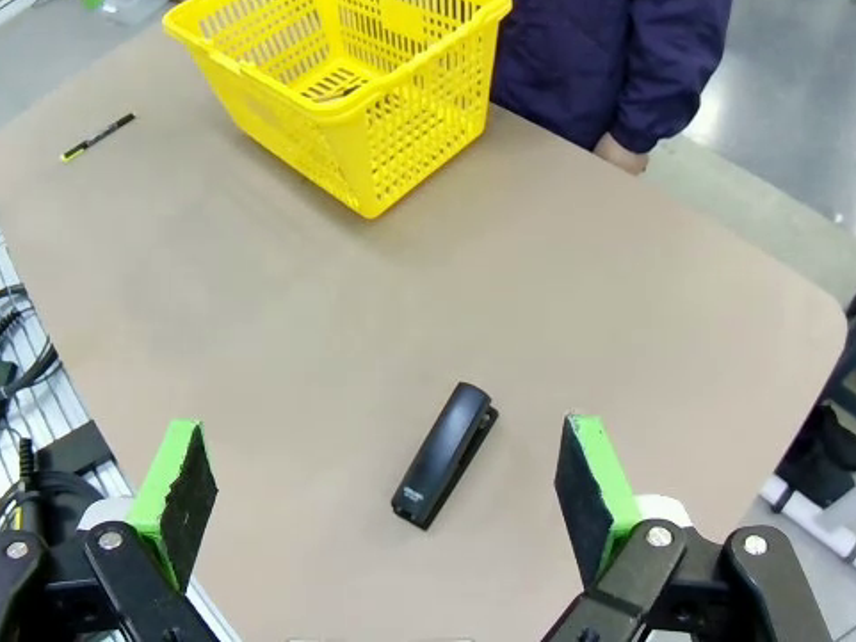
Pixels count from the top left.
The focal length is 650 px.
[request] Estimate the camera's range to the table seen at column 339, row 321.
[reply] It's roughly 62.8 cm from the lens.
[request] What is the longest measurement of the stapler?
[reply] Around 11.5 cm, longest side.
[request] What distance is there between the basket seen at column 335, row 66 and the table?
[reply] I'd say 42.4 cm.
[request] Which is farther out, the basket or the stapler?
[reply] the basket
